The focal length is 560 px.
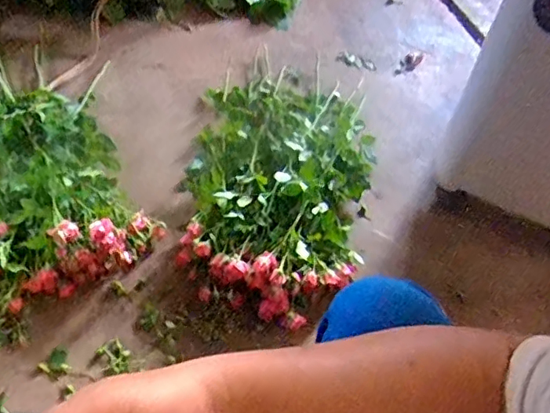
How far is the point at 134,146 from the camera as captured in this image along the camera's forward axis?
1.220 m

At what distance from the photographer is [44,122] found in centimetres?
115.6

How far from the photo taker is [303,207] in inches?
40.20

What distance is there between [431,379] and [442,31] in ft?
4.227

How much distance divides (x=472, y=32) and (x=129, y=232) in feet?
3.336

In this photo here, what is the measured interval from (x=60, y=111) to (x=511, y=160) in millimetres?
902

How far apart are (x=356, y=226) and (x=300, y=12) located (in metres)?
0.680

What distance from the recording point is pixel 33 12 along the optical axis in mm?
1415

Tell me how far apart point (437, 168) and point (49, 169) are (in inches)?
29.78

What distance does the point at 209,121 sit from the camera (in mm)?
1239

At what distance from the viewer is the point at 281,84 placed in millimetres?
1333

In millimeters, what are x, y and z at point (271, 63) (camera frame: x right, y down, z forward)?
(-7, -349, 1375)

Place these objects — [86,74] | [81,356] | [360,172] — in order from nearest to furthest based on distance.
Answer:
[81,356] < [360,172] < [86,74]

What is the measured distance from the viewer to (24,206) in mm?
1030

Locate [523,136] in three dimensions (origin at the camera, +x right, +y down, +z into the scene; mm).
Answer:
(423, -120, 929)

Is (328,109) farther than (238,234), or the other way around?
(328,109)

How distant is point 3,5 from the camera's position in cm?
142.2

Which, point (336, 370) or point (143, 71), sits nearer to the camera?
point (336, 370)

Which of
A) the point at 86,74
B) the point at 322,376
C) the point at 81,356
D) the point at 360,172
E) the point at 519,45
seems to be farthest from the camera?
the point at 86,74

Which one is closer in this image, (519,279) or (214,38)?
(519,279)

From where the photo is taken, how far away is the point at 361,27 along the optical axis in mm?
1419

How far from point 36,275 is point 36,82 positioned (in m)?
0.511

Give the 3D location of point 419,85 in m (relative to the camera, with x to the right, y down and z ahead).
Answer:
(0.357, -0.297, 1.363)
